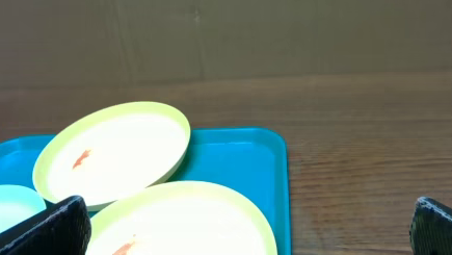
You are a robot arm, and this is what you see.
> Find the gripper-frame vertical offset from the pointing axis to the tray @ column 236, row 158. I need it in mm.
The up/down move of the end effector in its own frame that lines it up with the tray @ column 236, row 158 is 178 mm down.
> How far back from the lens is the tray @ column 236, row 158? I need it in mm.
Its depth is about 417 mm.
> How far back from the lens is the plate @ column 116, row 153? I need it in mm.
Its depth is about 441 mm.
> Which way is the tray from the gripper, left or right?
Looks like left.
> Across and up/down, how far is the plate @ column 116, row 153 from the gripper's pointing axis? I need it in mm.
Move 175 mm to the left and 186 mm down.
